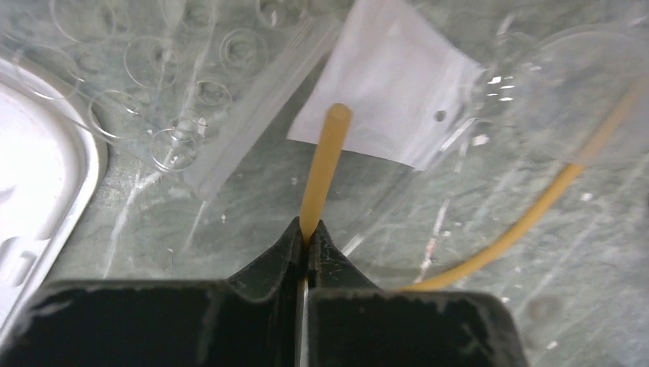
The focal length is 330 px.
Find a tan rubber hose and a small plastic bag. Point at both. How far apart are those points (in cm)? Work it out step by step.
Tan rubber hose: pixel (487, 255), depth ≈ 22.3 cm
Small plastic bag: pixel (397, 74), depth ≈ 13.5 cm
Gap in the image plane ≈ 12.3 cm
Depth gap = 22.3 − 13.5 = 8.8 cm
Distance = √(gap in the image plane² + depth gap²) = √(12.3² + 8.8²) = 15.1 cm
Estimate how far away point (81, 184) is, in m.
0.125
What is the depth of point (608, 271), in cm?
27.8
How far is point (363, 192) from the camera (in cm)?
17.4
